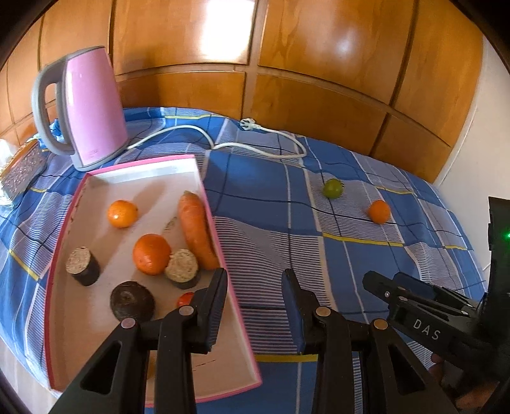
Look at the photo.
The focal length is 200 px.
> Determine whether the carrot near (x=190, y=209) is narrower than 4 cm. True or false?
true
